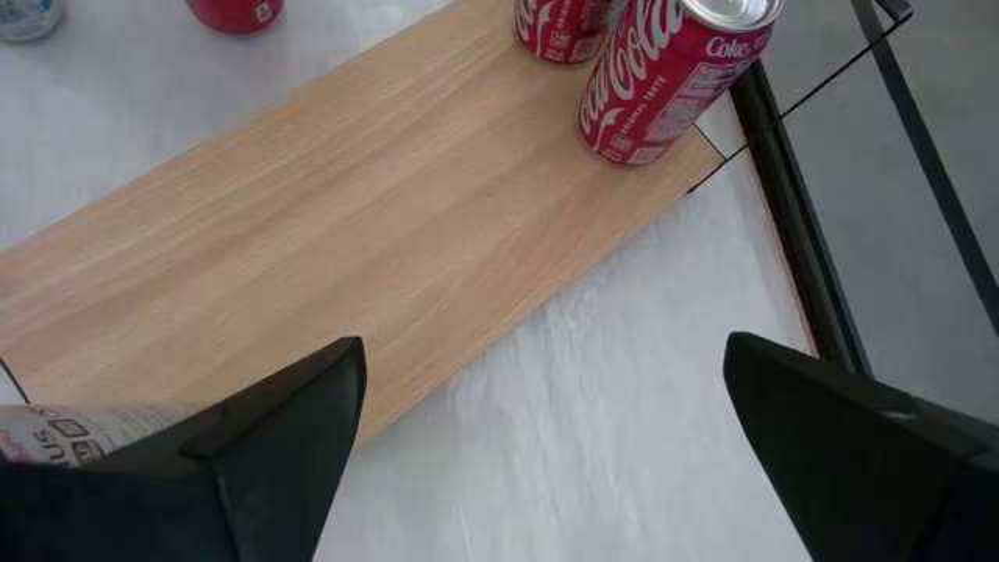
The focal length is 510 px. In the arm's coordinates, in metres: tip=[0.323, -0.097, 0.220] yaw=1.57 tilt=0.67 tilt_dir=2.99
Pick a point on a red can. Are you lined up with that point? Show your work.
Red can: at (559, 28)
Where the gripper would land if it went straight down: (469, 415)
Offset right in the image ≈ 0.042 m
Offset up in the image ≈ 0.217 m
Image right, in the arm's axes = (cos(yaw), sin(yaw)) = (cos(1.57), sin(1.57)) = (0.001, 1.000)
Image up, in the arm's axes = (-sin(yaw), cos(yaw)) = (-1.000, 0.001)
Move = offset right × image right + offset up × image up = 0.042 × (0.001, 1.000) + 0.217 × (-1.000, 0.001) = (-0.217, 0.042) m
Target = tip + move = (0.323, -0.097) + (-0.217, 0.042) = (0.106, -0.055) m
Length of the move = √((-0.217)² + 0.042²) = 0.221 m
Lined up (within 0.02 m)? 0.221 ≥ 0.02, so no
